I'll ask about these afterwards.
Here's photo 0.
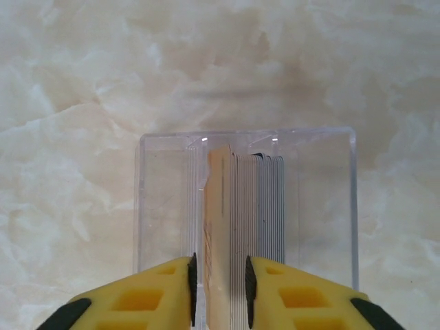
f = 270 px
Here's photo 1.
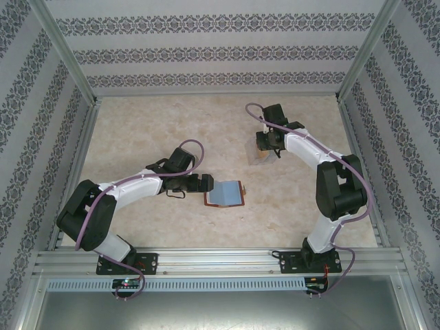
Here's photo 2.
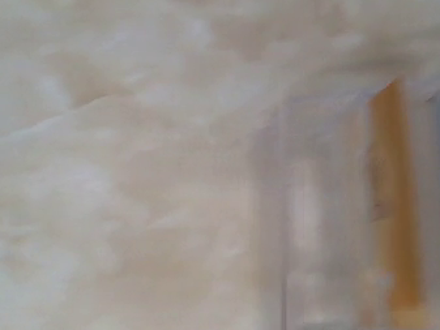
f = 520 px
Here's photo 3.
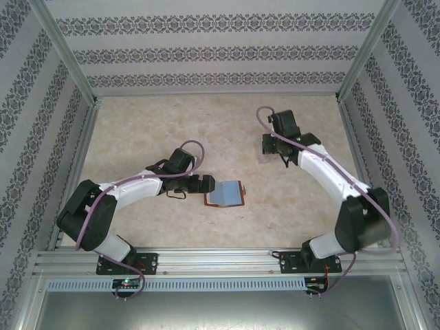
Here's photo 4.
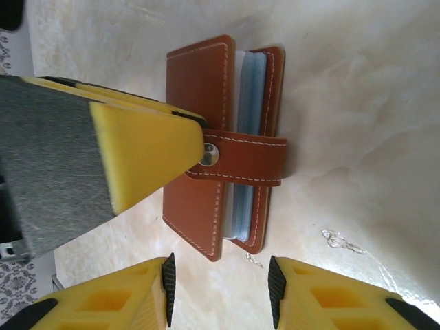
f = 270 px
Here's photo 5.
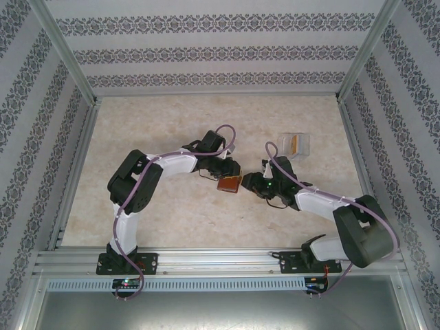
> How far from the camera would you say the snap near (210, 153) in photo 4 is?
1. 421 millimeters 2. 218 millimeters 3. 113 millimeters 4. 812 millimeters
3
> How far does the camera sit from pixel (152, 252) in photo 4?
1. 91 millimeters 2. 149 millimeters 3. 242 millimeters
3
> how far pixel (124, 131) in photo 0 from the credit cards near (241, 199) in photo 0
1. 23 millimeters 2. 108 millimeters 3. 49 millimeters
2
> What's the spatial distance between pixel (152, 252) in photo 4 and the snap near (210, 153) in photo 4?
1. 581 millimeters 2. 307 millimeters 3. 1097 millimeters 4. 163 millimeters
4
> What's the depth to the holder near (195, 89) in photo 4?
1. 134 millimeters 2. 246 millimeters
1
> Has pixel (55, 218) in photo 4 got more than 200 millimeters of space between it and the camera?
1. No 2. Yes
1
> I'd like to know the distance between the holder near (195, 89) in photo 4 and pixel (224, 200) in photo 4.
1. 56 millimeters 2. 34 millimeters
1
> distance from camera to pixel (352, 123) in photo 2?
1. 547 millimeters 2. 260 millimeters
2
